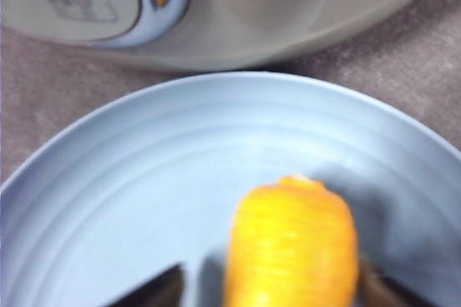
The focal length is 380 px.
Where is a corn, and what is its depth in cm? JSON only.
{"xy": [288, 283], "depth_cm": 9.9}
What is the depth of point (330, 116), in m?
0.134
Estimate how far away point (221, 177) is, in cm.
14.6
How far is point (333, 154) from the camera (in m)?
0.140
